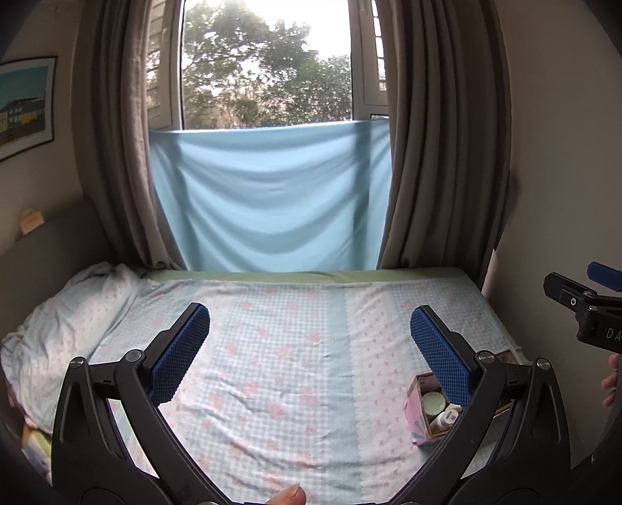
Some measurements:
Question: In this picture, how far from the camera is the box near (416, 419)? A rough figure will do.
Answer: 398 mm

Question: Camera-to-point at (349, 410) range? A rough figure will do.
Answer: 490 mm

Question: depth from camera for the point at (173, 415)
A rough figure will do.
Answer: 434 mm

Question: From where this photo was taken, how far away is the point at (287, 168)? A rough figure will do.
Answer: 1069 mm

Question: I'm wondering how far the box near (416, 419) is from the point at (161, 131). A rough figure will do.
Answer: 1526 mm

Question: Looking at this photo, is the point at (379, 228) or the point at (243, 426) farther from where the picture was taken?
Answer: the point at (379, 228)

